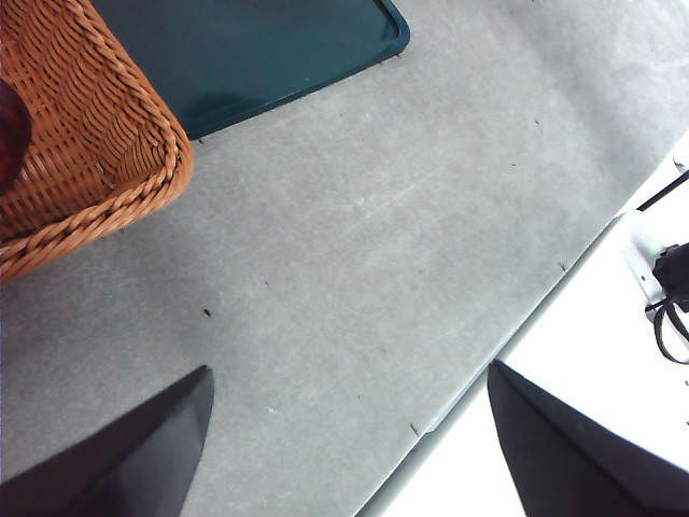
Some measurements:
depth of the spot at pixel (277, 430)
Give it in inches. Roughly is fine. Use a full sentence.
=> The distance from the camera to the spot at pixel (277, 430) is 12 in.
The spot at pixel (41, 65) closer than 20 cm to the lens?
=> No
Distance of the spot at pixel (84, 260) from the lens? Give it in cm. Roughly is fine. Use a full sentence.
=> In this image, the depth of the spot at pixel (84, 260) is roughly 29 cm.
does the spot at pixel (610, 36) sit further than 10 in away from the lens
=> Yes
